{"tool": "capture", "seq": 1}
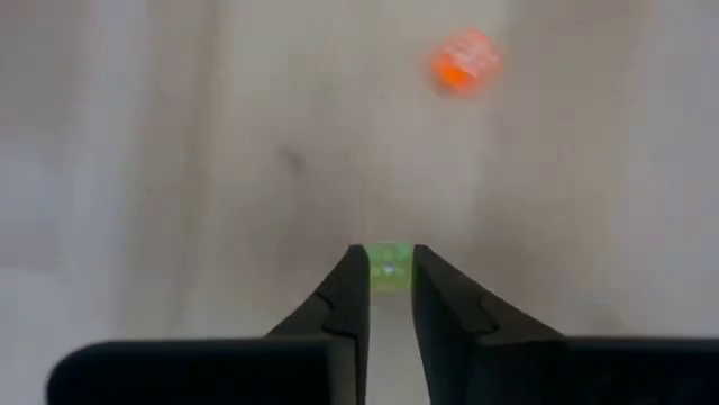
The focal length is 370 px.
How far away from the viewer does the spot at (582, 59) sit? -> Around 12.4 cm.
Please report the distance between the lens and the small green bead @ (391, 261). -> Around 10.8 cm.
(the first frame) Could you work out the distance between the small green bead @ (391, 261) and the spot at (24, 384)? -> Around 13.8 cm.
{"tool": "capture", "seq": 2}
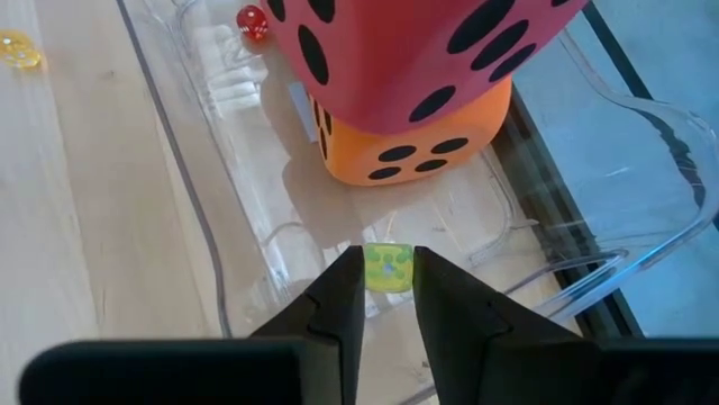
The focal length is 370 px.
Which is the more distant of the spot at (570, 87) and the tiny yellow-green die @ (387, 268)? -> The spot at (570, 87).
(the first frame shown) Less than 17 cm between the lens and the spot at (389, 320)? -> Yes.
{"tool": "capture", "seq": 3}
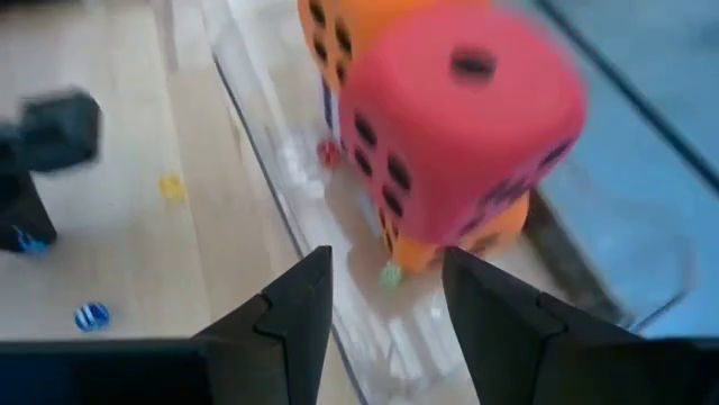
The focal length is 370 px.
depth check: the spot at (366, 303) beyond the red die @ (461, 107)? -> Yes.
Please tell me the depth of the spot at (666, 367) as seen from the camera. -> Around 3.8 cm.
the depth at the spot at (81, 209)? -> Around 28.5 cm.
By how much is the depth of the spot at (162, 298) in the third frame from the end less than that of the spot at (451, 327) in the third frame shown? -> 12.3 cm.
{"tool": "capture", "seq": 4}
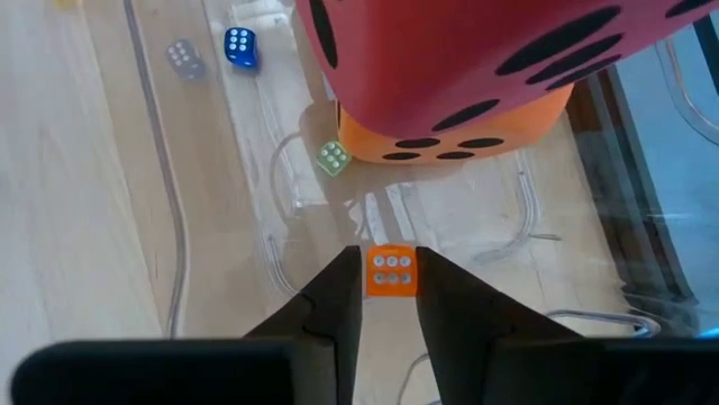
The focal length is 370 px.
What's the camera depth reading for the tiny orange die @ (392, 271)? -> Around 9.9 cm.
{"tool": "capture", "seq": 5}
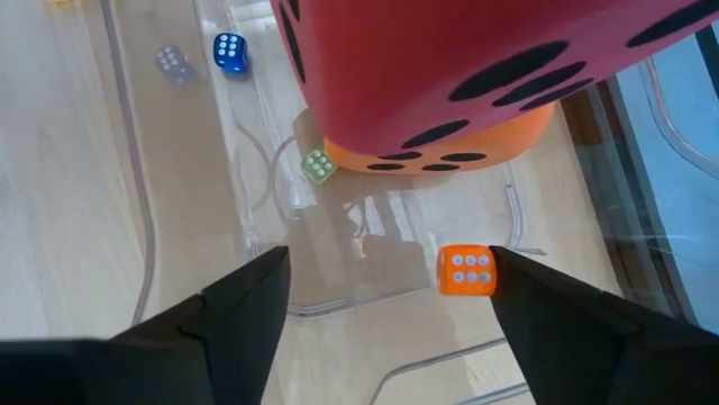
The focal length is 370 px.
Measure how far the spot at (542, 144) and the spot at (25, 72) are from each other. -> Around 27.0 cm.
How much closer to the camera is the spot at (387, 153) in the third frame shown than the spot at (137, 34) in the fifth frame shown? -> 3.2 cm.
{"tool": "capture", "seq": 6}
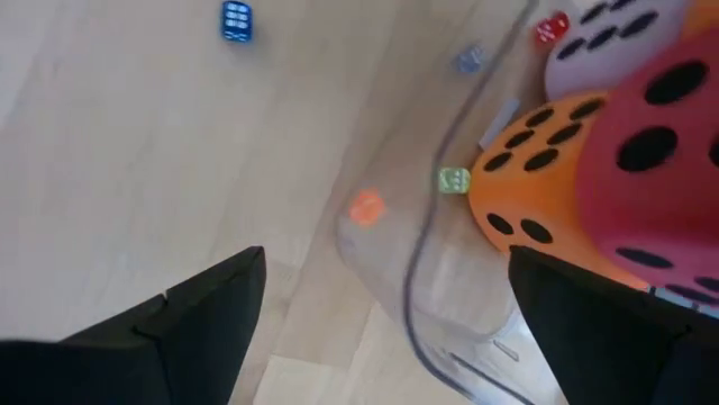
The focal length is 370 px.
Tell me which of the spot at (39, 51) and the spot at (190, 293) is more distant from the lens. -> The spot at (39, 51).
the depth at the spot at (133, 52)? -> Around 16.2 cm.
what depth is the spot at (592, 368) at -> Around 7.5 cm.
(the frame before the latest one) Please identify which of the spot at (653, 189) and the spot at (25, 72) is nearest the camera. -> The spot at (25, 72).
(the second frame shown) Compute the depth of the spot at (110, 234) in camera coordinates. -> Around 18.9 cm.
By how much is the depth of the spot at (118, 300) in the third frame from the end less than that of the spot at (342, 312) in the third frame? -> 8.1 cm.
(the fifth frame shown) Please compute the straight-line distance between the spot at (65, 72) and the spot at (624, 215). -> Around 30.4 cm.
